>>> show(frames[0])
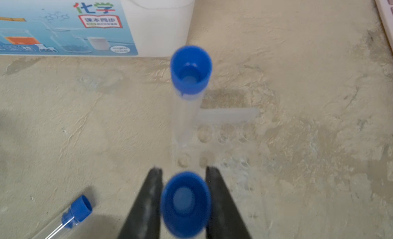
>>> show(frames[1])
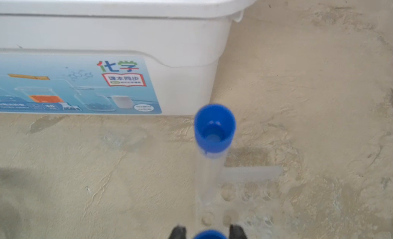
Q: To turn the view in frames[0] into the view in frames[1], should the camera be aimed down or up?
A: up
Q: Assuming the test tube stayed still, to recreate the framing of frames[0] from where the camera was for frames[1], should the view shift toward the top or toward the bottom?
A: toward the bottom
